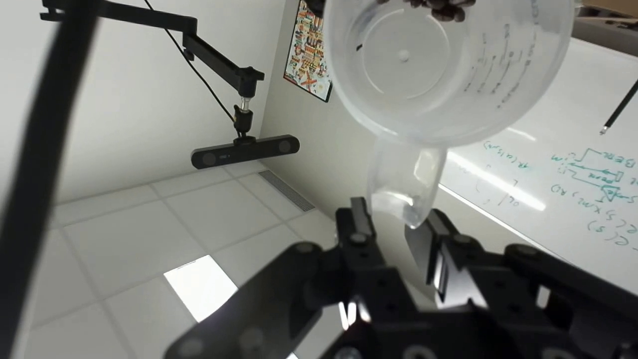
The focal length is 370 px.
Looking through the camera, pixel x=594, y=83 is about 2.0 m away.
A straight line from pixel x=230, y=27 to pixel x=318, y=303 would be 3.0 m long.
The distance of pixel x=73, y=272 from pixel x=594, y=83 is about 3.3 m.
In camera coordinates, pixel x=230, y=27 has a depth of 2.8 m.
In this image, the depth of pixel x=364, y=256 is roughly 0.1 m.
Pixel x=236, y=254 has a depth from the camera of 2.9 m.
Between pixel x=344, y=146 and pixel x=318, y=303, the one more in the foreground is pixel x=318, y=303.
